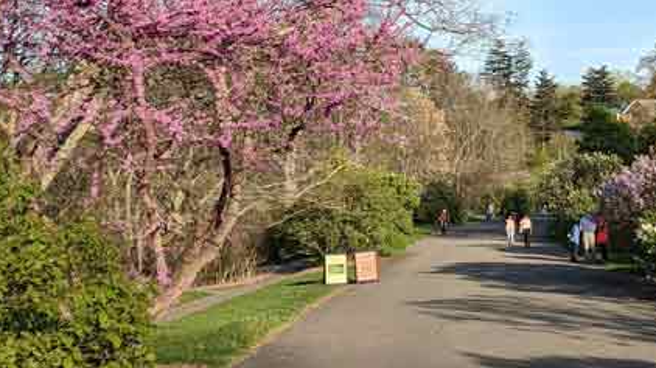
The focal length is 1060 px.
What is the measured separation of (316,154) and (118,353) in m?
4.38

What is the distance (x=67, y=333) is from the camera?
4.94m

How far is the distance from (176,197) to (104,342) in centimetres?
377

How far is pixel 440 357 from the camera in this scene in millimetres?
12716

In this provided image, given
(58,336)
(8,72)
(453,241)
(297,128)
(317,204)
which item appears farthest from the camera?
(453,241)

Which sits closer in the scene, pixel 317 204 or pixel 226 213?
pixel 226 213

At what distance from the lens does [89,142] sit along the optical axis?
8.77 metres

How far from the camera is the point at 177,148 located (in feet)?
26.4

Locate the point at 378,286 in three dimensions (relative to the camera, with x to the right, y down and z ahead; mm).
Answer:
(1175, 2323, 24411)

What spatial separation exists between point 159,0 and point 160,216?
7.85 ft

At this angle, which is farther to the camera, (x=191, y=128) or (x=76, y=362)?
(x=191, y=128)

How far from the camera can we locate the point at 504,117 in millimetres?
76847

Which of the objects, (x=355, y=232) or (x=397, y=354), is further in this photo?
(x=355, y=232)

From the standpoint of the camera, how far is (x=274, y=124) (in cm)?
776

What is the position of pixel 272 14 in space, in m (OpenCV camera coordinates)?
(-0.36, -1.13, 7.15)

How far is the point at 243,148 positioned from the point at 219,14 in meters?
1.64

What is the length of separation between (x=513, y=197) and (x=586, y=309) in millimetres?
49398

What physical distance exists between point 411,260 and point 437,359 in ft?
70.7

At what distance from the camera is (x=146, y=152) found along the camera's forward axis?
24.3ft

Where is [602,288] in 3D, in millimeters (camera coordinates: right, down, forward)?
(5855, 2263, 22297)

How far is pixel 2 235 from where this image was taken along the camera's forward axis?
477 cm

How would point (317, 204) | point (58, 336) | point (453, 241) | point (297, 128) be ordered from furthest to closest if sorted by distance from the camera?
point (453, 241)
point (317, 204)
point (297, 128)
point (58, 336)

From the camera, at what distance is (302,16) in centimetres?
728
